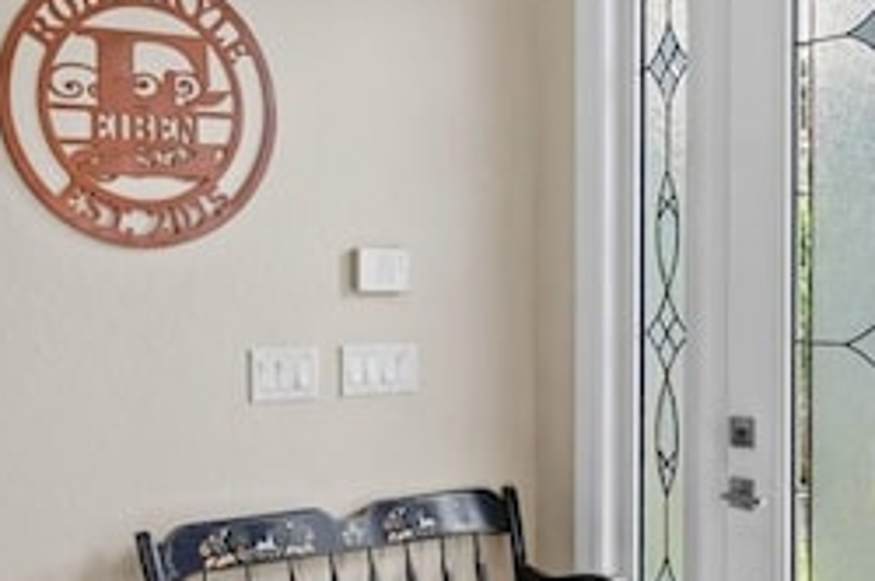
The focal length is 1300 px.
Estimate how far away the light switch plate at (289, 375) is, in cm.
288.9
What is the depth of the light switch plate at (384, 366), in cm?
304.1
